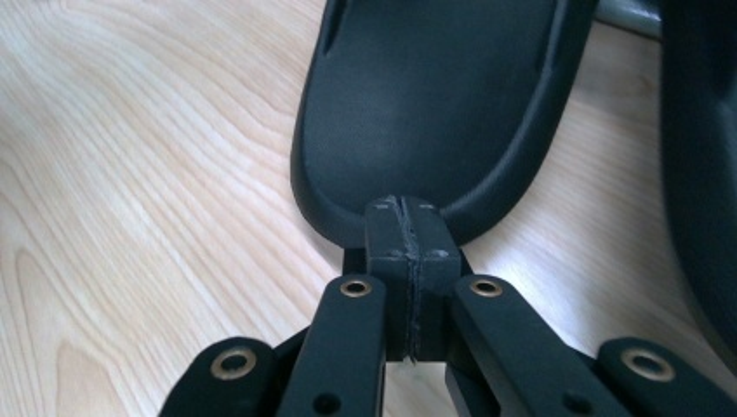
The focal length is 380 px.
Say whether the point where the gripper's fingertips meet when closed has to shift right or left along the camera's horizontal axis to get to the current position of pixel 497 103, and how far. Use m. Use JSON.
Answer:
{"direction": "right", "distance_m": 0.031}

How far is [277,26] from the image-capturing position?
205mm

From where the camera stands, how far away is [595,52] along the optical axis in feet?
0.50

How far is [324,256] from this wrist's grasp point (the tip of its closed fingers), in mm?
36

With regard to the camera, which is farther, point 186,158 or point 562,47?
point 186,158

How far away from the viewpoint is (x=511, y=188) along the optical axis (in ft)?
0.34

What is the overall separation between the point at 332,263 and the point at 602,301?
0.280 ft

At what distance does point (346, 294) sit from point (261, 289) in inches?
2.98

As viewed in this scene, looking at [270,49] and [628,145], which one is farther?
[270,49]

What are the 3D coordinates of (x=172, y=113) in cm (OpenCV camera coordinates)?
(-9.8, -4.8, 19.0)

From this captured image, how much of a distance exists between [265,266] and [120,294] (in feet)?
0.20

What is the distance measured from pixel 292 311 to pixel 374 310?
0.07 meters

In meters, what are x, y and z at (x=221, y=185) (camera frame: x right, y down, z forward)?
(-0.063, -0.010, 0.163)

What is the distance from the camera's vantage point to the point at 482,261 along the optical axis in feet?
0.40

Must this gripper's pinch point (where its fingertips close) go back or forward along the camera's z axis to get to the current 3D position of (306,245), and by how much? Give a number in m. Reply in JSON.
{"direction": "forward", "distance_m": 0.028}

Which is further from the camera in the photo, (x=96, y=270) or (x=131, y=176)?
(x=131, y=176)

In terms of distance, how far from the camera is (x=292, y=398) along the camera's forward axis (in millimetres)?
48

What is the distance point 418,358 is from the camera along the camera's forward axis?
82 millimetres

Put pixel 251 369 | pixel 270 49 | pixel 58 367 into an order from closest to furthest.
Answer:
pixel 251 369 → pixel 58 367 → pixel 270 49

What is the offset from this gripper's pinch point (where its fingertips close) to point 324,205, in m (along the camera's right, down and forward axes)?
(-0.022, -0.007, 0.005)

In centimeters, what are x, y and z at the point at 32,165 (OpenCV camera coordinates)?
(-17.4, -2.2, 19.5)

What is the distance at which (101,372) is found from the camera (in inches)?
5.29

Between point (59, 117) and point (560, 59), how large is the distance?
0.817ft

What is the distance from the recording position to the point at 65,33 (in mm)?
250

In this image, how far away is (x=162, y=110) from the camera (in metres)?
0.19

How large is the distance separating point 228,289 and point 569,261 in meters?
0.12

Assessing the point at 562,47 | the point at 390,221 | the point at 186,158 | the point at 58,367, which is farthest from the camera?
the point at 186,158
